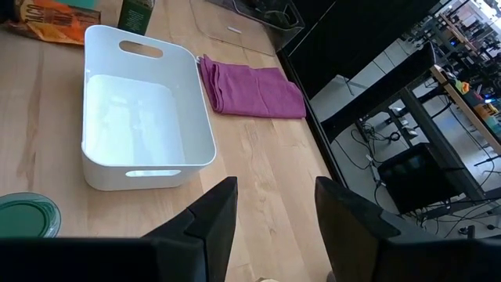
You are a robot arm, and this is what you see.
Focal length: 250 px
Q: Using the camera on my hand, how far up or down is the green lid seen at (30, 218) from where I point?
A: 4.7 cm down
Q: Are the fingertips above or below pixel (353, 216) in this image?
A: above
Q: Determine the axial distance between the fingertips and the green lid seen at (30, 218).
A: 3.9 cm
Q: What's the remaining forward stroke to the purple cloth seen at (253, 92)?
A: 42.9 cm
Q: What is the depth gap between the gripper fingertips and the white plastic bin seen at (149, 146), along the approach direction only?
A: 23.1 cm
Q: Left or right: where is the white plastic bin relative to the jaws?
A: left
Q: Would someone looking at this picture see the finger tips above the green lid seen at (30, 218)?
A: yes
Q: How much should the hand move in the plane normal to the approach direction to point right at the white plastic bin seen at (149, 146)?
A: 15.3 cm left, 7.3 cm down
